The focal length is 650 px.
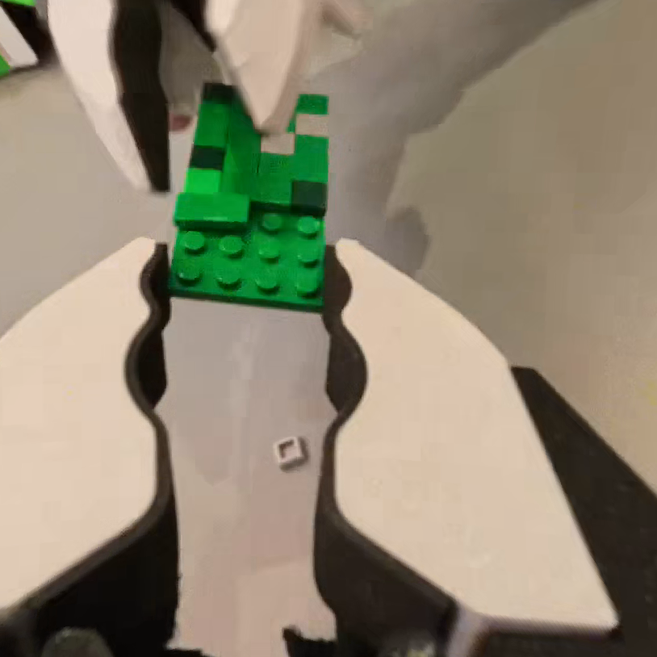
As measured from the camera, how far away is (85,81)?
0.467 feet

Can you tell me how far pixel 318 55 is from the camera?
31.1 cm

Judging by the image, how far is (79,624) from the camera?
66mm

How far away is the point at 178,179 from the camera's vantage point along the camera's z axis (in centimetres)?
29.7

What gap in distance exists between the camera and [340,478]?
0.257ft

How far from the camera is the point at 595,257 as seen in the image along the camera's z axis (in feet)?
0.646
